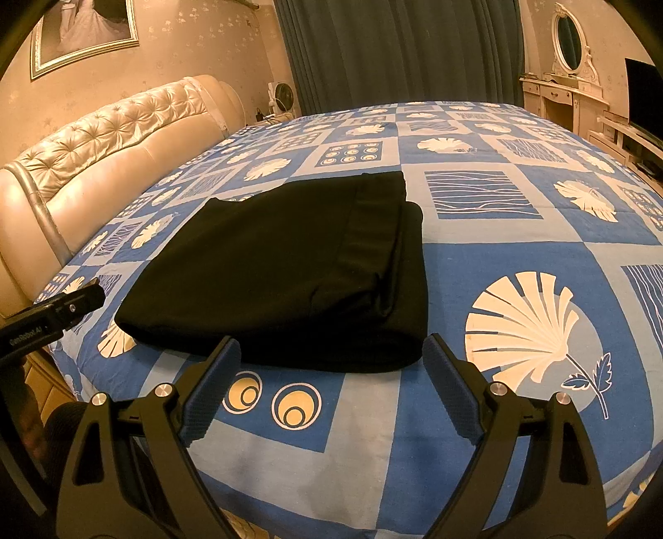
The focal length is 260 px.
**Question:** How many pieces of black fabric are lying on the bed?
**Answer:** There is one piece of black fabric on the bed.

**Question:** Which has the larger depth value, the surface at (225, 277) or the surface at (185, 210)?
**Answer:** Looks like the surface at (185, 210).

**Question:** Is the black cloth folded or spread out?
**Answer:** Folded up

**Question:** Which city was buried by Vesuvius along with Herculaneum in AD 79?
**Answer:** Pompeii was buried by the eruption of Vesuvius in AD 79.

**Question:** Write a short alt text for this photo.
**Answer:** A gripper faces a dark bundle of cloth on a bed with a blue and white patterned cover.

